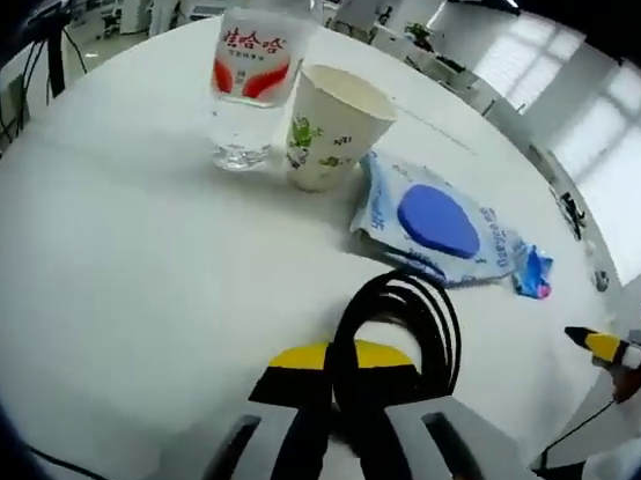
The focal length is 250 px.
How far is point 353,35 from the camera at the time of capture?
2.08 metres

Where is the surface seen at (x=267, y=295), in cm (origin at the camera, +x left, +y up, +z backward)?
(3.1, -3.3, -14.0)

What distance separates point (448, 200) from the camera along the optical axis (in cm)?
24.2

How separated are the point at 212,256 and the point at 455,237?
213mm

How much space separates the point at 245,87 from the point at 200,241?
96mm

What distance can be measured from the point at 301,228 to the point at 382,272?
68mm

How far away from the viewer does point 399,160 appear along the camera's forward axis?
244mm

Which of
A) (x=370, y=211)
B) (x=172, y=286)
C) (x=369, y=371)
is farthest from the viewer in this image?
(x=370, y=211)

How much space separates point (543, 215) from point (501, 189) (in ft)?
1.01

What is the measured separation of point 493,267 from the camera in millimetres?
222

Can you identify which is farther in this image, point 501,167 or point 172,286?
point 501,167

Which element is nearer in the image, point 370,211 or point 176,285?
point 176,285

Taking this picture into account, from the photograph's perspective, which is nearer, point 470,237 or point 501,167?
point 470,237

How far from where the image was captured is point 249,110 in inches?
5.10

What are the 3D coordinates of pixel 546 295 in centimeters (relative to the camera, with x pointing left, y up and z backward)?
(-36.1, -9.4, -26.0)

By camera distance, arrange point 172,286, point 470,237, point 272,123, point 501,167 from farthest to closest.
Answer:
point 501,167
point 470,237
point 272,123
point 172,286

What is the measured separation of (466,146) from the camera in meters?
0.44

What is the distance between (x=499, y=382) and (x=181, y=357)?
266 millimetres

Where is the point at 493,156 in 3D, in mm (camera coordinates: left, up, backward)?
(-464, 226, -512)

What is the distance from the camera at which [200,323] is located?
0.12 m

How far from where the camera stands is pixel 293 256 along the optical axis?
0.16m

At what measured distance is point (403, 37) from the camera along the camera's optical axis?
227.6cm

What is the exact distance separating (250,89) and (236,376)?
0.16m
